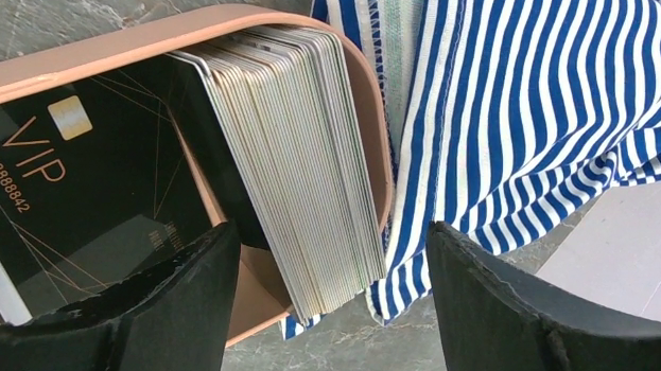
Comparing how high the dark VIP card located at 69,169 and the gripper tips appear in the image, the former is higher.
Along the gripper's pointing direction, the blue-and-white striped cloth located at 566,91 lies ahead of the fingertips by 6.8 centimeters.
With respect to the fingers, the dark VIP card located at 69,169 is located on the left.
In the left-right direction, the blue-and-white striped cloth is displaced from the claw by 9.7 centimeters to the right.
